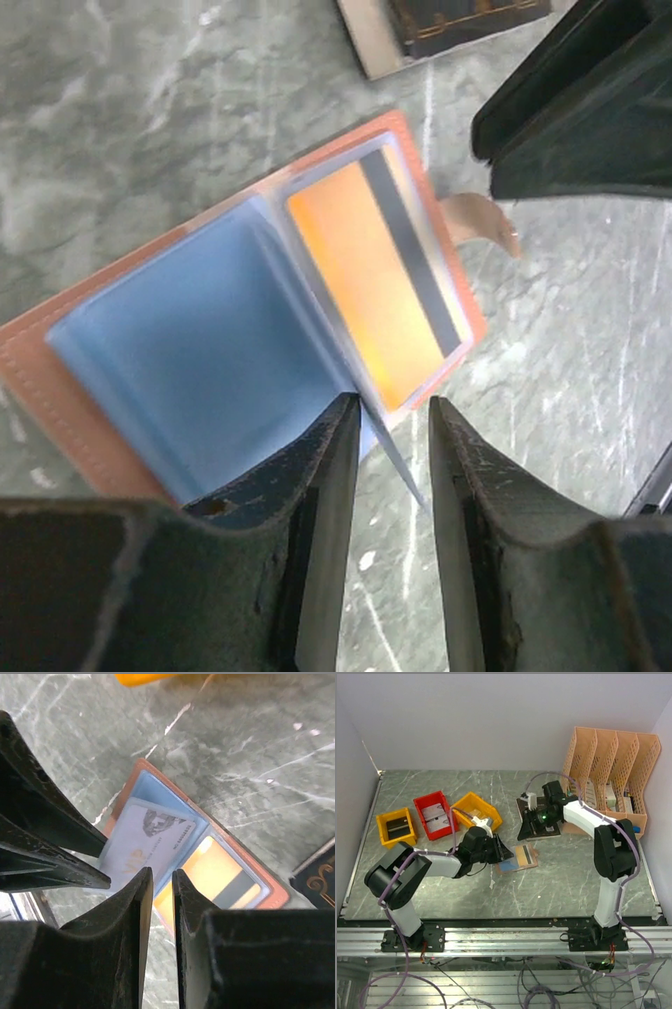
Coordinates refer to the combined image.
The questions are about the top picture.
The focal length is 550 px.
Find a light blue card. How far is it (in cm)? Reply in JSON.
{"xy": [189, 352], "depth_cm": 15.0}
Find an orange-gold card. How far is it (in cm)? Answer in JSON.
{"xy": [373, 280], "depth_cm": 19.8}
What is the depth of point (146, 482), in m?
0.145
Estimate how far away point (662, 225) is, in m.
0.434
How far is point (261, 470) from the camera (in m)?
0.093
